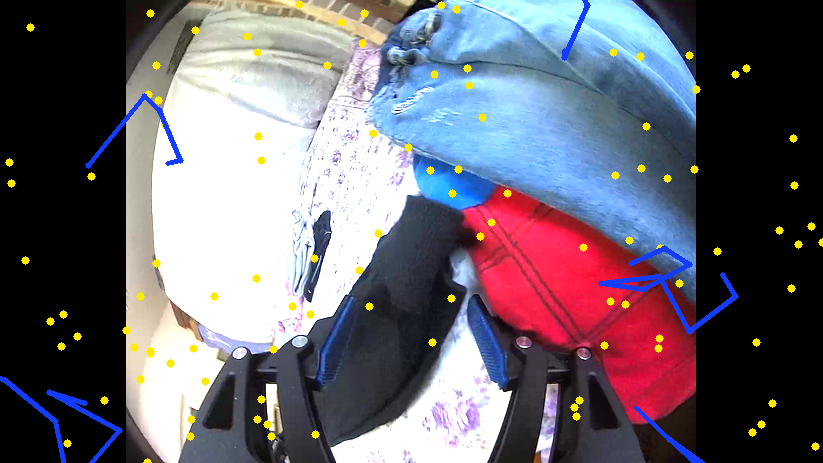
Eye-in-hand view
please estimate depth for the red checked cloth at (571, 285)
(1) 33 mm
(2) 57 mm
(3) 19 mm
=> 2
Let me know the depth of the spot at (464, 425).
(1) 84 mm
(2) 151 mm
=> 1
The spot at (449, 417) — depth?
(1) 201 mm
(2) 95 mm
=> 2
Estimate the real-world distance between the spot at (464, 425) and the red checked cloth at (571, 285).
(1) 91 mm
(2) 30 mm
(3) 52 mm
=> 1
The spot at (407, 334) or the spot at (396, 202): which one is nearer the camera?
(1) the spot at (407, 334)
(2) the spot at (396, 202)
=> 1
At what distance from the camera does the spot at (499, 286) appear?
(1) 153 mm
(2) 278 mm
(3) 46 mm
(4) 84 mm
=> 4
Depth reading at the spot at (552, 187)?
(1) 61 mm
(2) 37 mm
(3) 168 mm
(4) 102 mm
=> 1
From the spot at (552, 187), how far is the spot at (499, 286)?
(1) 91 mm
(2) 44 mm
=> 2
